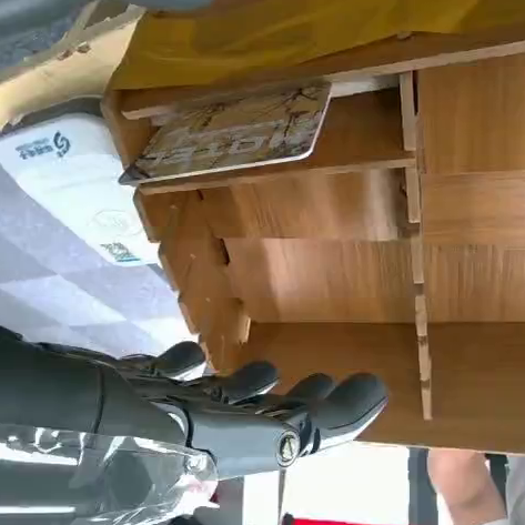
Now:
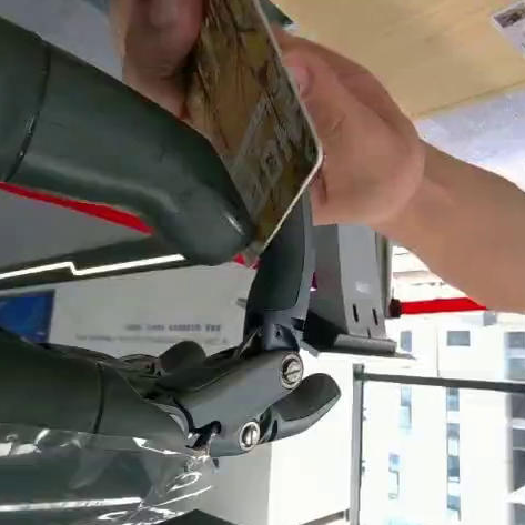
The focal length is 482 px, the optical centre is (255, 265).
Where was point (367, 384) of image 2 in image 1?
out of view
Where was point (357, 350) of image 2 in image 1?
out of view
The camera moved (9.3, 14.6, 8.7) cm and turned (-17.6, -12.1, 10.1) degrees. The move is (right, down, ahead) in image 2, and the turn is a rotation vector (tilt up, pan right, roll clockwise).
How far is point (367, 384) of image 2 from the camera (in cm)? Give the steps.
Same point in image 1: out of view, so can't triangulate
Estimated depth: about 380.1 cm
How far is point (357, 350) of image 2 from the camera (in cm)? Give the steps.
Same point in image 1: out of view, so can't triangulate
Estimated depth: about 119.9 cm
